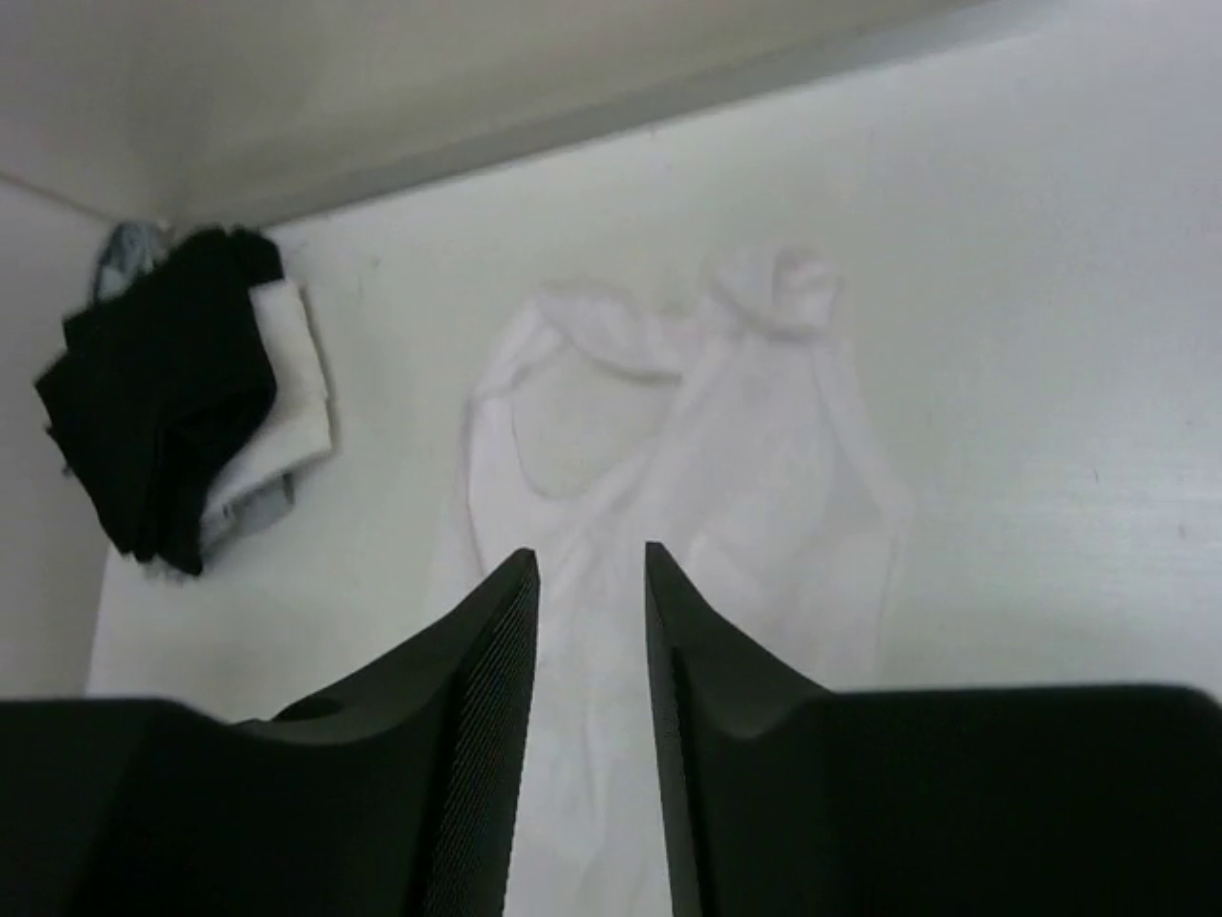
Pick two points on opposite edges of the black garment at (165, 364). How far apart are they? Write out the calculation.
Physical size ≈ 21.4 cm
Edge pixels: (100, 519), (222, 232)
Size in the image = √((222 − 100)² + (519 − 232)²) = 312 px
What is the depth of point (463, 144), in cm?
47.5
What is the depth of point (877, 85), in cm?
33.2
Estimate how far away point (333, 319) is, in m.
0.509
